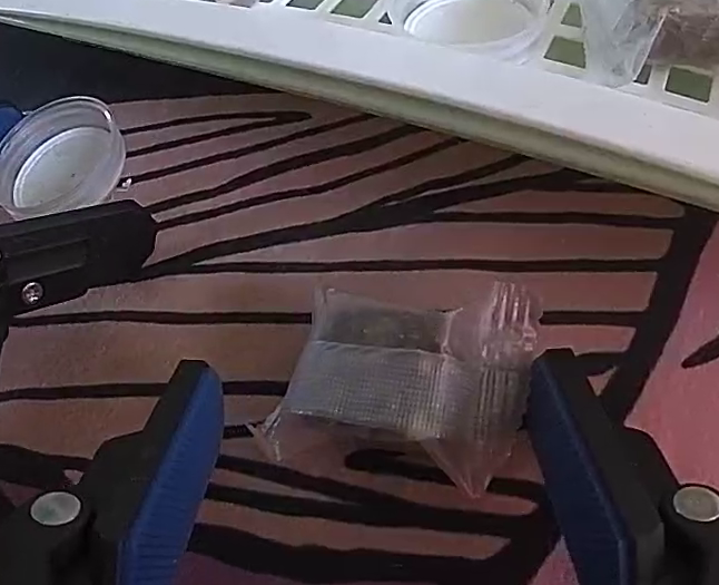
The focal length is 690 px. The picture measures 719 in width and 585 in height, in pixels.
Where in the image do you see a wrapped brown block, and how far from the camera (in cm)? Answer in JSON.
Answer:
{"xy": [405, 382], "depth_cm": 12.0}

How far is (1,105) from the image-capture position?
0.584ft

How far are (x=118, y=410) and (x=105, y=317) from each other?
0.080 ft

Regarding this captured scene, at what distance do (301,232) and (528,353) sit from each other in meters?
0.061

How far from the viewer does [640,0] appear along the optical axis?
0.453ft

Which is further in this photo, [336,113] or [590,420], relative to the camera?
[336,113]

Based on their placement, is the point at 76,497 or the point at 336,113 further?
the point at 336,113

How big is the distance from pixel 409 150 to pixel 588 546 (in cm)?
10.8

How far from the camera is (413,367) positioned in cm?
12.1

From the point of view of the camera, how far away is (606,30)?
148mm

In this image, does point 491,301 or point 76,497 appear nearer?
point 76,497

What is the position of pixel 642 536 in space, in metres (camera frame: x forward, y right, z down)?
(0.073, 0.033, 0.030)

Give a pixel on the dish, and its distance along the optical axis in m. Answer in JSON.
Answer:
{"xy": [57, 156], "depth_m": 0.177}

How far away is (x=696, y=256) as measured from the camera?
0.445 feet

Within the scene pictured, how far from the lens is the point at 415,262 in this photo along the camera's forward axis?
14.7cm

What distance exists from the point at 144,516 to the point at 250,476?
0.157 feet

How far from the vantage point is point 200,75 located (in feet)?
0.640

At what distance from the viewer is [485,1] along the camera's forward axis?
17.0 centimetres

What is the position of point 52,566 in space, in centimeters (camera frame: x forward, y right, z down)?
(6.9, -3.5, 3.3)
